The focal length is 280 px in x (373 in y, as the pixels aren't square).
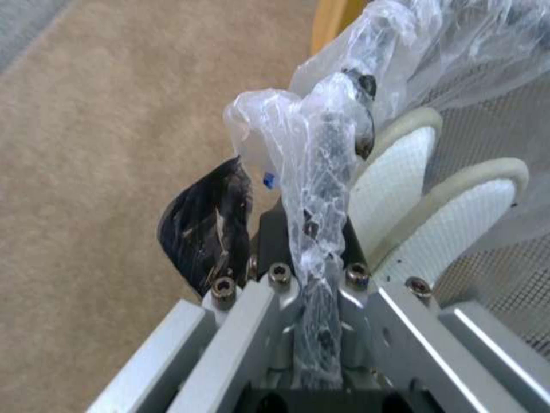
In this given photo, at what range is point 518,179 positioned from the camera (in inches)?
5.59

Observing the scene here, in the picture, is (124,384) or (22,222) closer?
(124,384)

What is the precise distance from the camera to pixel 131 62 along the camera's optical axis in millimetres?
541

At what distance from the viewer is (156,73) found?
0.539m

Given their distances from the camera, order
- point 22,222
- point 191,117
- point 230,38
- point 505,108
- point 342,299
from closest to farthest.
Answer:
1. point 342,299
2. point 505,108
3. point 22,222
4. point 191,117
5. point 230,38

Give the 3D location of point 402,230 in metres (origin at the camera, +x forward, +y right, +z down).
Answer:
(0.143, 0.065, 0.009)

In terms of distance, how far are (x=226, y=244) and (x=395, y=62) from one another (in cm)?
9.9

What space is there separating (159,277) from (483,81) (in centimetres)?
37.0

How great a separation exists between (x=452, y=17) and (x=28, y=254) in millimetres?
468

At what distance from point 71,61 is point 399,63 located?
0.606m

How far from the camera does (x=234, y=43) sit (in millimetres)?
630

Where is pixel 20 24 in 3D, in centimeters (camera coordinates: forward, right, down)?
(53.0, -48.7, -26.2)

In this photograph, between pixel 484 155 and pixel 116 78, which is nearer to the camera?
pixel 484 155

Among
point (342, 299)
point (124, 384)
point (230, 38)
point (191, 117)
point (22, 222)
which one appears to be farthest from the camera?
point (230, 38)

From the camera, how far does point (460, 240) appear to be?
145mm

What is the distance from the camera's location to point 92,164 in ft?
1.401

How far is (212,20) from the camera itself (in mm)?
655

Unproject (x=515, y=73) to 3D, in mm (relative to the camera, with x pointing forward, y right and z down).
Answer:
(137, 119, -50)

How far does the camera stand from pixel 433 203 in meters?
0.140

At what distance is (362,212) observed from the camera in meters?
0.142

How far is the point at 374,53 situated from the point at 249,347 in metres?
0.089

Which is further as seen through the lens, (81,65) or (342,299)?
(81,65)

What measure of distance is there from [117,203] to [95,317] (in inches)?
5.00
